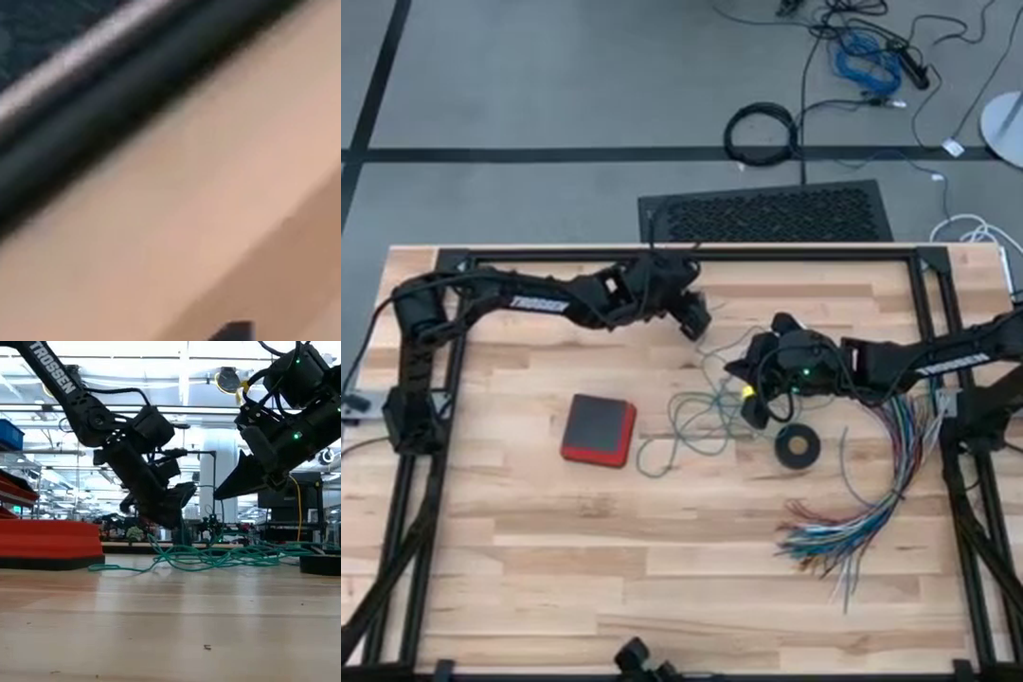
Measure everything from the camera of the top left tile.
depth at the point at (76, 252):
18.7 centimetres
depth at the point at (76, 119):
19.2 centimetres
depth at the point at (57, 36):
49.5 centimetres
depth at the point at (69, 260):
18.6 centimetres
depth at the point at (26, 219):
19.5 centimetres
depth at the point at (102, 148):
20.4 centimetres
